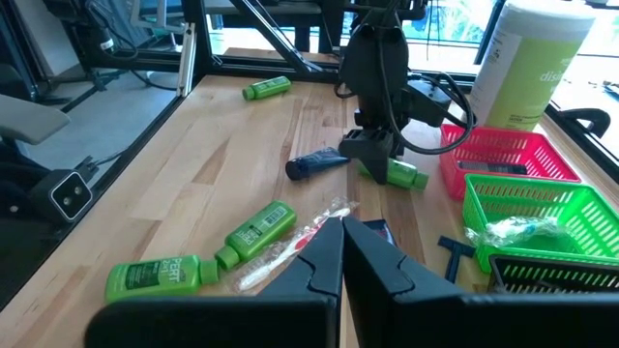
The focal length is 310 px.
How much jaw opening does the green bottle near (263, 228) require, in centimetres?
3.5
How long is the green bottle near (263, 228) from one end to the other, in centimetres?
9.8
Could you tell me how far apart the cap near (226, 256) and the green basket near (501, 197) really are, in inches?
13.1
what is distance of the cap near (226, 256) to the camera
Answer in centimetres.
31.3
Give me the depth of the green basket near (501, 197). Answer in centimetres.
38.6
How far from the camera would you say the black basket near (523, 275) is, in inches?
11.6
